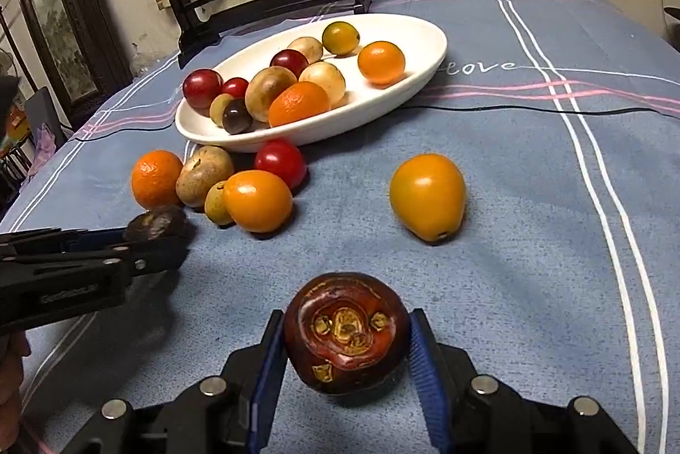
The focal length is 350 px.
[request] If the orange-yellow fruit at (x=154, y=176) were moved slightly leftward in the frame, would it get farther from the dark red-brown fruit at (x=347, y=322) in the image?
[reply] yes
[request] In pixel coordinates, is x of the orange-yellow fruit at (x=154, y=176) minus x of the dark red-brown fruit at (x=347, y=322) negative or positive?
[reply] negative
